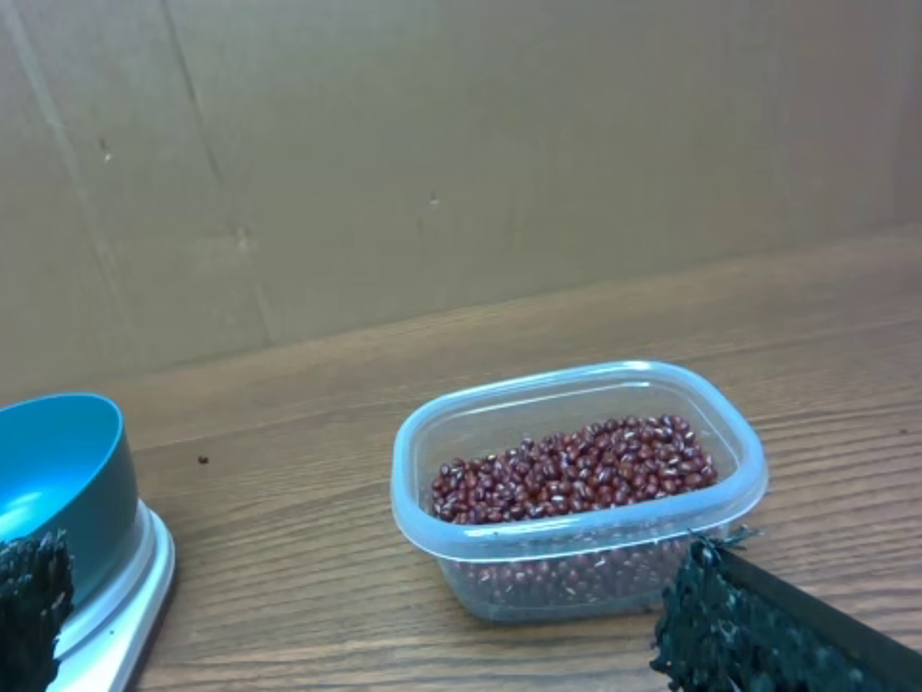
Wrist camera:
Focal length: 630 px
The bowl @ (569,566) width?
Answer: 0.150 metres
